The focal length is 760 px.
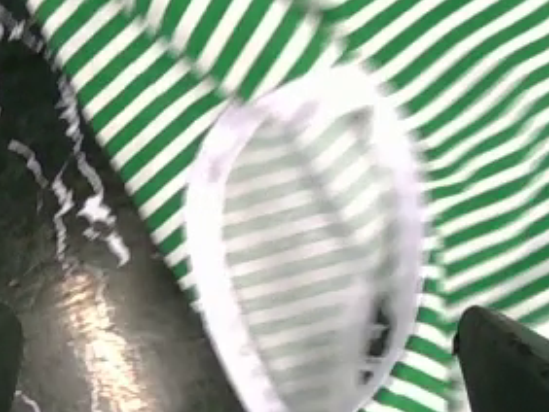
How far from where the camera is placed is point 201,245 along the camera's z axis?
266 mm

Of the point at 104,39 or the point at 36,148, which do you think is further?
the point at 36,148

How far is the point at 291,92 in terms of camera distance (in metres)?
0.23

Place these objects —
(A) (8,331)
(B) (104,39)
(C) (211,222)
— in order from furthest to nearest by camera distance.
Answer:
(C) (211,222) → (B) (104,39) → (A) (8,331)

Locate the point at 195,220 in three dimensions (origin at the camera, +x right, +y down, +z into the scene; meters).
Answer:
(-0.028, 0.005, 0.264)

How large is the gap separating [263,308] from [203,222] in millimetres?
38

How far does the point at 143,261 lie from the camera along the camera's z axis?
0.27 meters

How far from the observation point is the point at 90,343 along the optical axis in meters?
0.27

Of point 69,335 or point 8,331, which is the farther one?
point 69,335

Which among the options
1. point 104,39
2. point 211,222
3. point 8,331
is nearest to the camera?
point 8,331

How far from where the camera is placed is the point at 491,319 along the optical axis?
0.14 meters

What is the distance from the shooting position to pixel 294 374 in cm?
27.5

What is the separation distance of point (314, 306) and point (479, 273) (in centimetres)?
6.0

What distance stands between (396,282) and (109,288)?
103 mm

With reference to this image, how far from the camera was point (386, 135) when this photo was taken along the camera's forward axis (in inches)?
9.84

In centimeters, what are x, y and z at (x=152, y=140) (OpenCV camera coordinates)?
(-4.1, -2.2, 25.6)

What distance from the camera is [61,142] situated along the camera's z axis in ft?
0.88

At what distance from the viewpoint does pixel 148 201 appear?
0.862ft

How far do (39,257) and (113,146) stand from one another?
5.0cm

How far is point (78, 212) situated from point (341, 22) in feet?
0.37

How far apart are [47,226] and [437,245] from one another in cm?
13.8

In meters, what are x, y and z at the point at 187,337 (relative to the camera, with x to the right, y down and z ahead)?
(-0.031, 0.048, 0.273)
